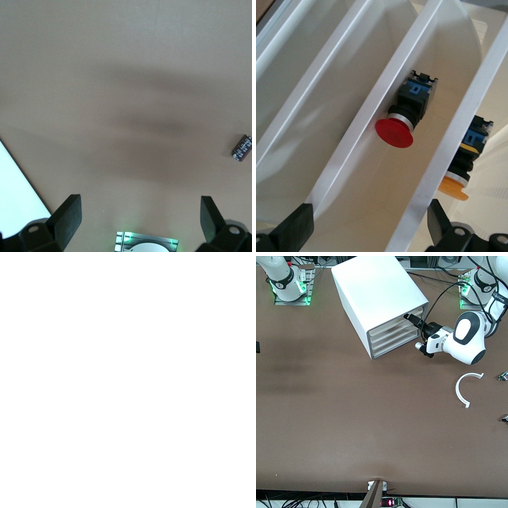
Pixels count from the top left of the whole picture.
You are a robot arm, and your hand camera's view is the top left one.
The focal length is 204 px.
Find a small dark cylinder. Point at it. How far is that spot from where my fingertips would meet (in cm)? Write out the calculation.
Where the fingertips would meet: at (142, 200), depth ≈ 16.4 cm
Small dark cylinder: at (244, 147), depth ≈ 47.6 cm
Ahead = object depth − fingertip depth = 47.6 − 16.4 = 31.2 cm
Right of the fingertips ≈ 21.9 cm
Down from the fingertips ≈ -1.2 cm
Total distance = √(ahead² + right² + down²) = √(31.2² + 21.9² + (-1.2)²) = 38.1 cm
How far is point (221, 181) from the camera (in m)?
0.545
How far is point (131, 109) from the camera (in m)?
0.475
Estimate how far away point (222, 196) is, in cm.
56.6
